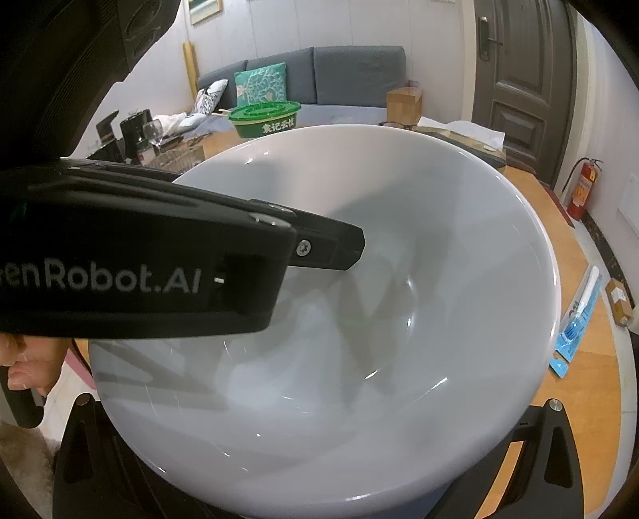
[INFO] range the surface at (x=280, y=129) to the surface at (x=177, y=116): 1.588 metres
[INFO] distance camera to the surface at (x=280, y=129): 0.475 metres
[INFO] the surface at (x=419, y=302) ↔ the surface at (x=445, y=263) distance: 0.018 metres
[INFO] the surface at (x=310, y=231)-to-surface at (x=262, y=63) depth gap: 1.248 metres
